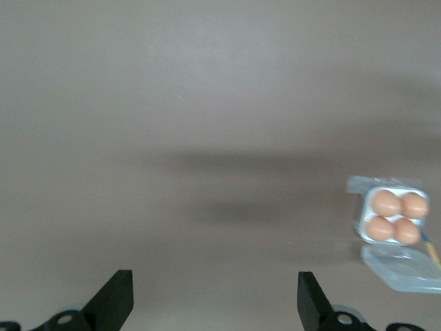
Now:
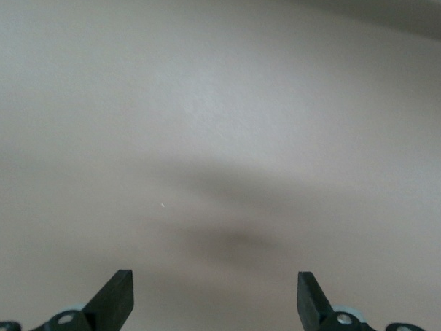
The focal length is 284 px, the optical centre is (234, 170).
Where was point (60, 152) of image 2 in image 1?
[82, 70]
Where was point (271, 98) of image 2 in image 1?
out of view
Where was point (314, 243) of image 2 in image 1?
[318, 100]
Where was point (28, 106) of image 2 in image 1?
[41, 33]
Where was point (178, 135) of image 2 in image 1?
[182, 29]
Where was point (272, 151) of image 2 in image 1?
[266, 25]
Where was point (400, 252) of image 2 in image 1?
[392, 92]
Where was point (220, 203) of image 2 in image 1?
[232, 83]
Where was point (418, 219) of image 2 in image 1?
[402, 59]
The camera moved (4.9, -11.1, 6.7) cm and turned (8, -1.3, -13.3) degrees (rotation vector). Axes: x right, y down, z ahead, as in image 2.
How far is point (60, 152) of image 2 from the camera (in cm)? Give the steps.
Match in image 1: (82, 70)
Lens distortion: small
Corrected for the turn = (82, 70) rotated by (-8, 1.3, 13.3) degrees = (118, 84)
Disparity in y = 84 - 152 = -68 px
Pixels from centre = 84 - 170 = -86 px
Depth = (focal length * move down - pixels from centre * move ahead) / disparity = (284 * (-11.1) - (-86) * 6.7) / (-68) = (-3152.4 - (-576.2)) / (-68) = -2576.2 / (-68) = 37.9 cm
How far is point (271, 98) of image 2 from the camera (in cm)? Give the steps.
Match in image 1: out of view, so can't triangulate
Estimated depth: about 36.0 cm
